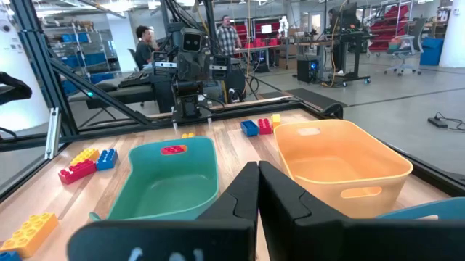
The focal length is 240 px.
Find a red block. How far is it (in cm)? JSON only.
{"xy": [84, 167], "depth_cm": 49.3}
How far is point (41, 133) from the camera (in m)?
0.724
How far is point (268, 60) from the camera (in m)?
5.219
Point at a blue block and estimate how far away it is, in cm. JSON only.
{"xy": [109, 156], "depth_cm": 52.9}
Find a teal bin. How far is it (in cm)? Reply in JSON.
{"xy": [168, 192], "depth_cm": 40.7}
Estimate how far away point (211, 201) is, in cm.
26.7
